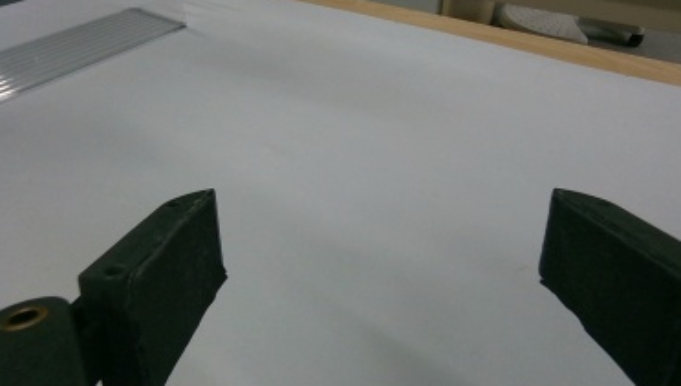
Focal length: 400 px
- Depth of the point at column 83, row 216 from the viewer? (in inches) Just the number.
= 8.2
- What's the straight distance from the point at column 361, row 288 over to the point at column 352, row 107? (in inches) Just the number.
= 5.7
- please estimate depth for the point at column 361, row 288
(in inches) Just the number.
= 6.7
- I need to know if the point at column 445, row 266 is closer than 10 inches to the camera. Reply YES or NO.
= YES.
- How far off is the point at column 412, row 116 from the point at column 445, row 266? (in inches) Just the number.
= 4.8
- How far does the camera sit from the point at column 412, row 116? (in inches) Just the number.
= 10.4
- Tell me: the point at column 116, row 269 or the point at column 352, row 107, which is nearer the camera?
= point at column 116, row 269
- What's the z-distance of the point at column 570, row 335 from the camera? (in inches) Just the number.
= 6.0
